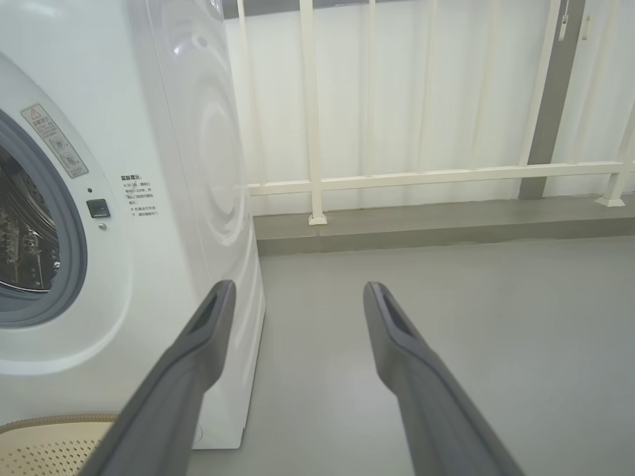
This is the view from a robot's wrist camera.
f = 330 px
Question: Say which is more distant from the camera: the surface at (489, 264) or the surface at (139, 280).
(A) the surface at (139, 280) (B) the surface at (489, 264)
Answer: B

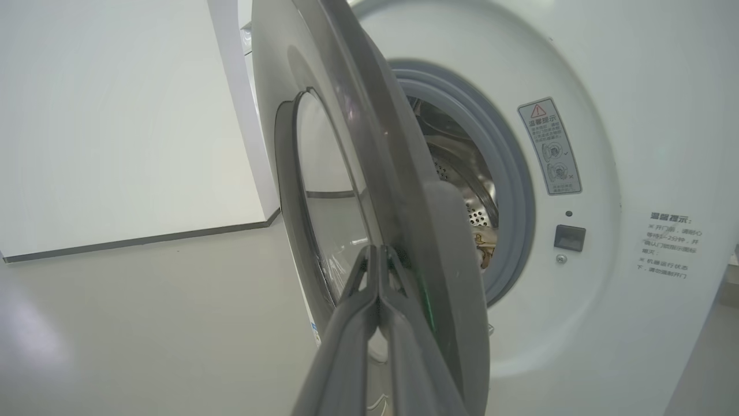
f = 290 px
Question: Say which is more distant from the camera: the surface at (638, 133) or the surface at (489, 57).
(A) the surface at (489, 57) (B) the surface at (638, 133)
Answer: A

